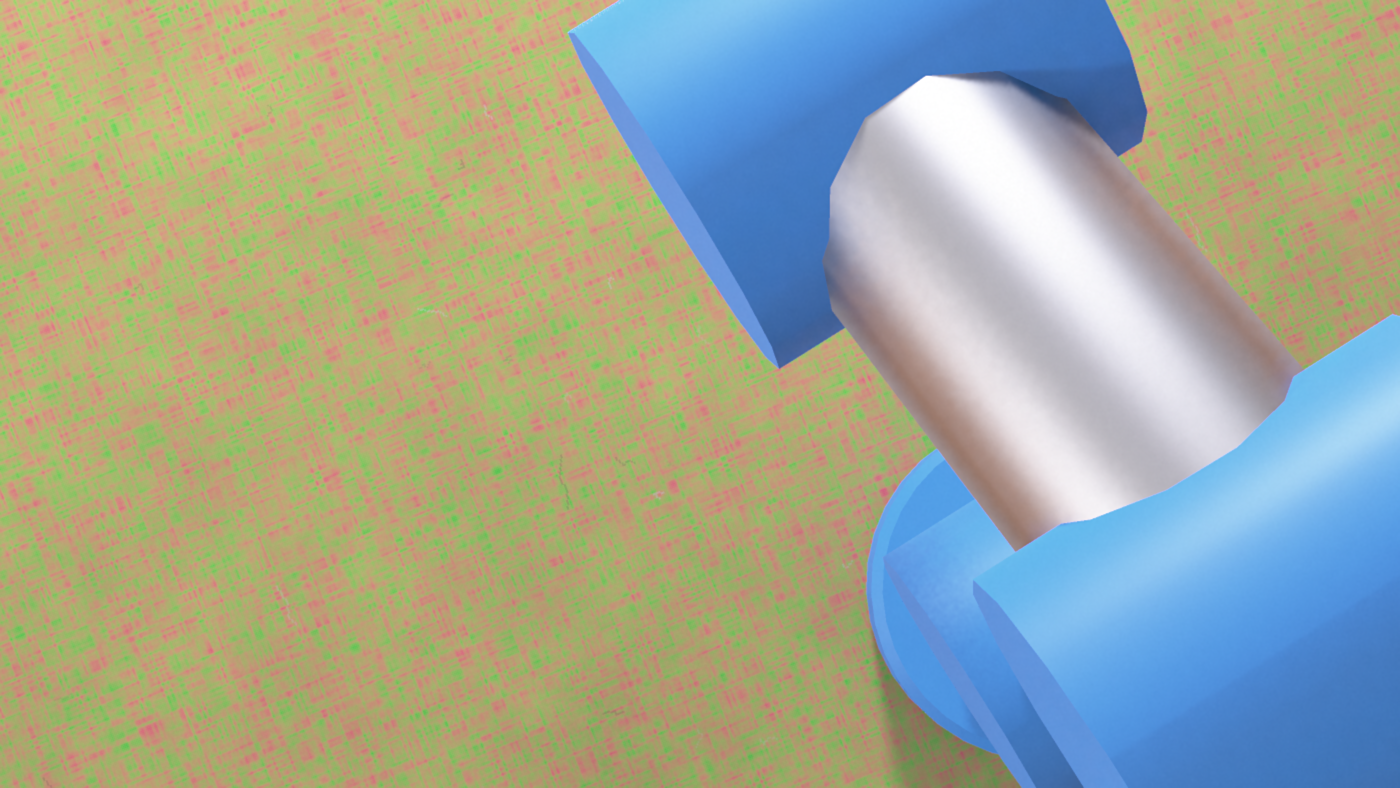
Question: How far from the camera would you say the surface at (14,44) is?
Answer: 96.8 centimetres

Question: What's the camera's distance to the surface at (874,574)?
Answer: 92.6 centimetres

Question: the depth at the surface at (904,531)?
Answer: 92.3 centimetres

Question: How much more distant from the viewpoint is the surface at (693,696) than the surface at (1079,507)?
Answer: 43.3 centimetres

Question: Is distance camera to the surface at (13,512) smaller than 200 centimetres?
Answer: yep

